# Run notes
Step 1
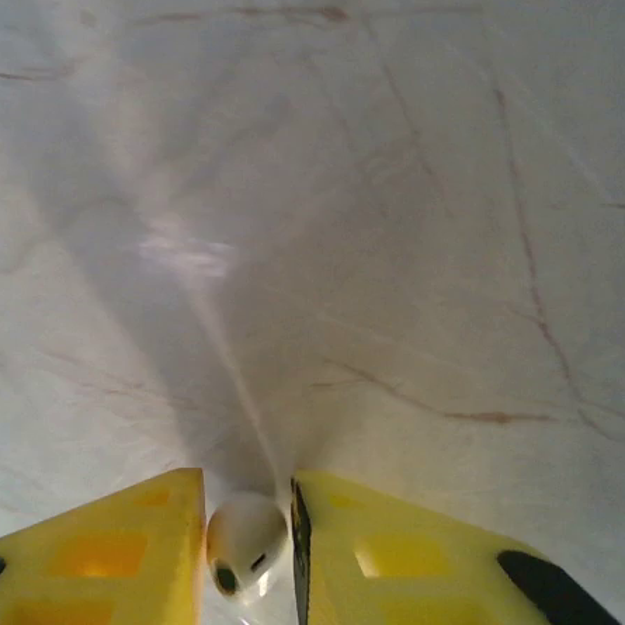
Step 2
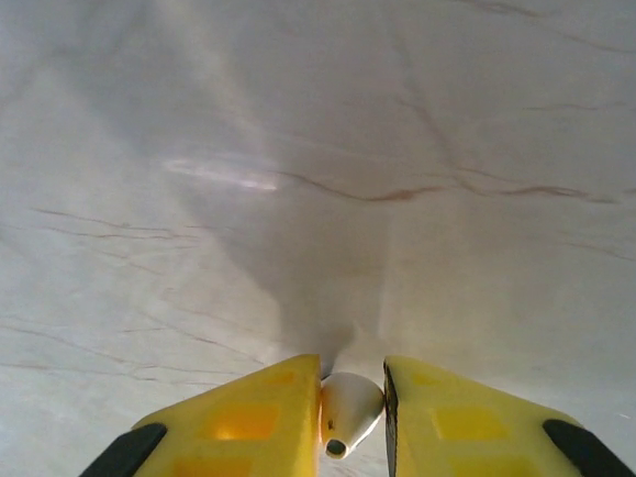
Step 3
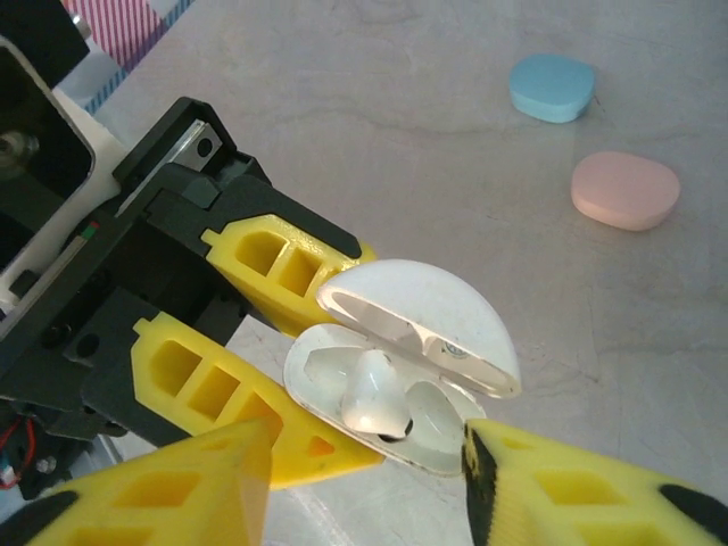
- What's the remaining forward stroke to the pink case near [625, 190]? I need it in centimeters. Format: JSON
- {"value_cm": 19.6}
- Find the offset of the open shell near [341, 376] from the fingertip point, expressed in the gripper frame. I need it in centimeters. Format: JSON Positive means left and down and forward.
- {"left_cm": 0.5, "down_cm": -0.8, "forward_cm": 1.2}
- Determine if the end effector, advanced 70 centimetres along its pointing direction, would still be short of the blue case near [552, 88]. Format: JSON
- {"value": false}
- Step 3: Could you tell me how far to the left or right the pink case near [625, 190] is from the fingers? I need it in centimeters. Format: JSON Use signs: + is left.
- {"left_cm": -15.9}
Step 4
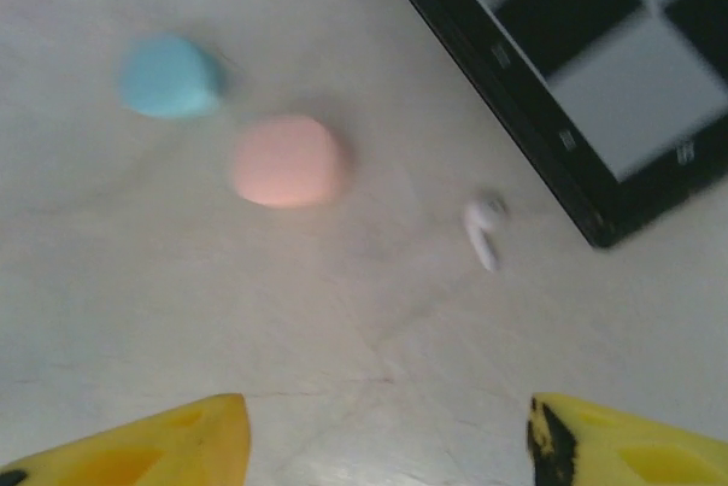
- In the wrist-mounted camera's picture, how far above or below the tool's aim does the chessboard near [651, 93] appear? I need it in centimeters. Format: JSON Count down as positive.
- {"down_cm": -4.7}
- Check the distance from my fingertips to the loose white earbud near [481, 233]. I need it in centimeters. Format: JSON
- {"value_cm": 13.7}
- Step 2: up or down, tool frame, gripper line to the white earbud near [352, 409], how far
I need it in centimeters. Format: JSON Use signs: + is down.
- {"down_cm": 0.1}
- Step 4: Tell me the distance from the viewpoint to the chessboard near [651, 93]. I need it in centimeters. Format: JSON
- {"value_cm": 15.5}
